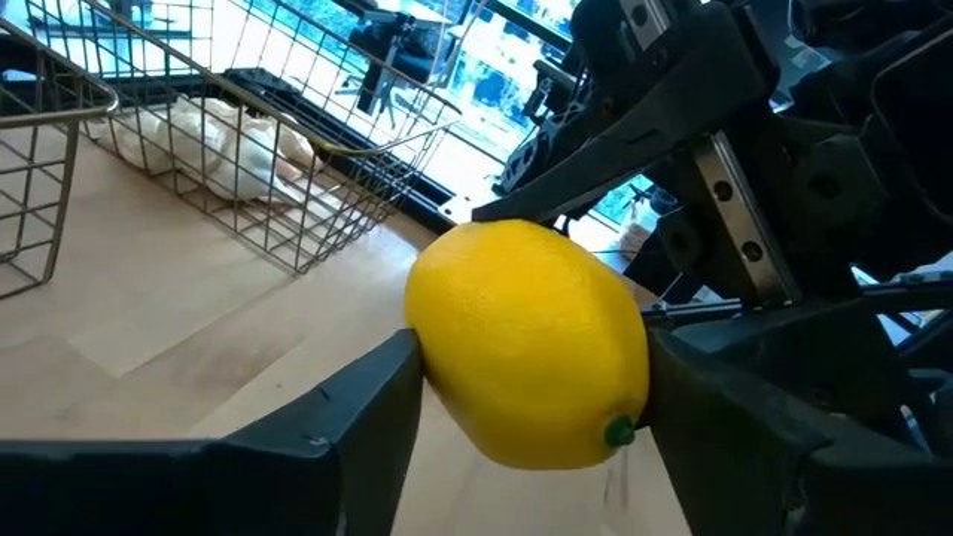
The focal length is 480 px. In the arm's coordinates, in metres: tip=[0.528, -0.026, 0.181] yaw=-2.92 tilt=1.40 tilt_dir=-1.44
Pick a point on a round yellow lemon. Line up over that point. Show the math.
Round yellow lemon: at (530, 343)
Spot straight below the gripper: (525, 357)
Error right in the picture ~ -0.006 m
Error up in the picture ~ -0.012 m (measured parallel to the ground, though from here the point appears above the landing spot)
Picture right, in the arm's axes = (cos(yaw), sin(yaw)) = (cos(-2.92), sin(-2.92)) = (-0.976, -0.220)
Picture up, in the arm's axes = (-sin(yaw), cos(yaw)) = (0.220, -0.976)
Move = error right * picture right + error up * picture up = -0.006 * (-0.976, -0.220) + (-0.012) * (0.220, -0.976) = (0.003, 0.013) m
Target = tip + move = (0.528, -0.026) + (0.003, 0.013) = (0.531, -0.013) m
Length of the move = sqrt(0.003**2 + 0.013**2) = 0.013 m
Lined up before the move (within 0.02 m)? 0.013 < 0.02, so yes
